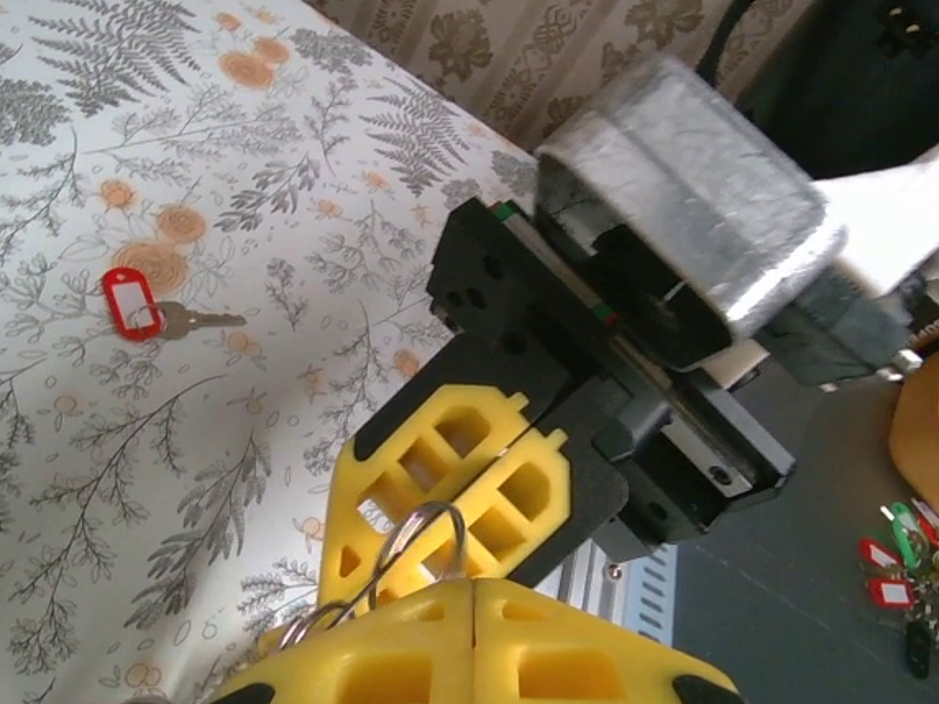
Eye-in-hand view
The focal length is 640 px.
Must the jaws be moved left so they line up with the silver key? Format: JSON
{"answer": true}

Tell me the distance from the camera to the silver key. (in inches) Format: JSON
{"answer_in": 14.0}

